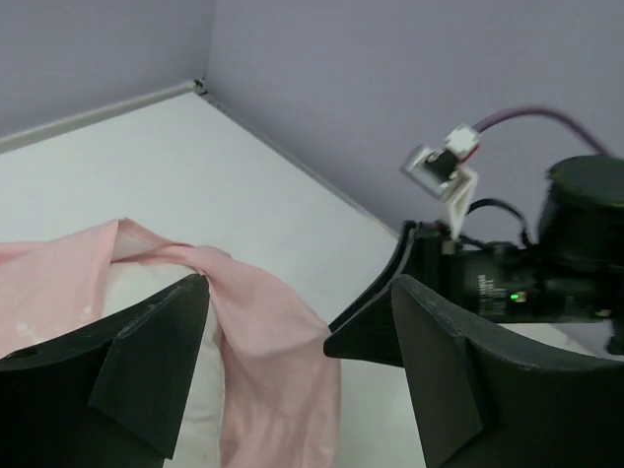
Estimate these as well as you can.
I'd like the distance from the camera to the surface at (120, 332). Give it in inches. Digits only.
3.5
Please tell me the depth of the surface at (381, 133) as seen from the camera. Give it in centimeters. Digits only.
66.3
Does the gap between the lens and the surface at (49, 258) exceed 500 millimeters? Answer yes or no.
no
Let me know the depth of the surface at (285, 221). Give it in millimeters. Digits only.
620
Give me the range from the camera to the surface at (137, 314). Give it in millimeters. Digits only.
101
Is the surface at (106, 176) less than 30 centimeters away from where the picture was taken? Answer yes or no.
no
